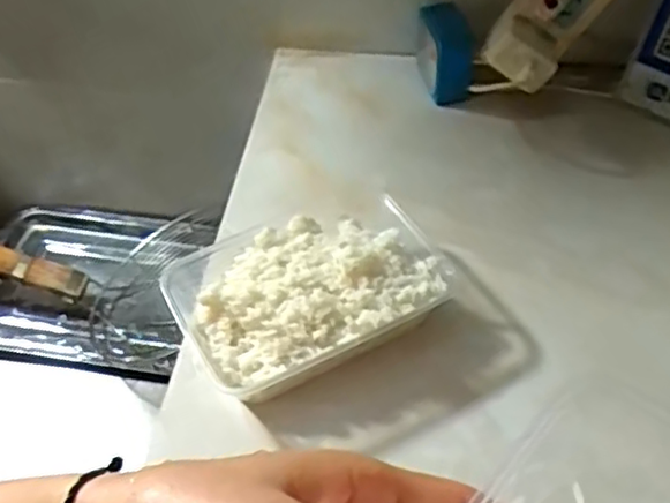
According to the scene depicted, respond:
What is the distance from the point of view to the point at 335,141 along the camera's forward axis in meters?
0.622

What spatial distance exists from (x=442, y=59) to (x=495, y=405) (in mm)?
284

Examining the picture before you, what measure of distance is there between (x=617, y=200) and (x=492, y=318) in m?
0.158

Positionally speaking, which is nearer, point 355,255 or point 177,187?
point 355,255

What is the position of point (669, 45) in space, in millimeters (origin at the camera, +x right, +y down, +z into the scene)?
(252, -155, 591)

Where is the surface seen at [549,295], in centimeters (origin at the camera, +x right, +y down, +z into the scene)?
(14.3, 3.0, 51.0)

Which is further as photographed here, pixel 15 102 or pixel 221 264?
pixel 15 102

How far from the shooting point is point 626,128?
1.993 feet

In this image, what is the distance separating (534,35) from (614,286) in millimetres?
209

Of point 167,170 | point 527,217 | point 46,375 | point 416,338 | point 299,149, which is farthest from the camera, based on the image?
point 167,170

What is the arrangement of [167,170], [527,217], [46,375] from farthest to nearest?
[167,170], [46,375], [527,217]

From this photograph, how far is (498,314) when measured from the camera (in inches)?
19.40

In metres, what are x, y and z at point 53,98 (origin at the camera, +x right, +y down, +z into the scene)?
(-0.313, -0.169, 0.841)

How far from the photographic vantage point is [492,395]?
0.472 meters

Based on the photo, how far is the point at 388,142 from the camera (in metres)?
0.602

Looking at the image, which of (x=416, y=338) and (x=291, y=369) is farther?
(x=416, y=338)

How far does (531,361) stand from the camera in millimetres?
483

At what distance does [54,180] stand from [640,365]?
73.4cm

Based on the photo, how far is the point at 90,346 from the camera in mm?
785

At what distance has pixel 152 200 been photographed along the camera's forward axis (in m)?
1.046

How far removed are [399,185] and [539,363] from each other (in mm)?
163

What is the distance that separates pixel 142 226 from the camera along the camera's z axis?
880mm

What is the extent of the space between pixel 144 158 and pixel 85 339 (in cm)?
31.7
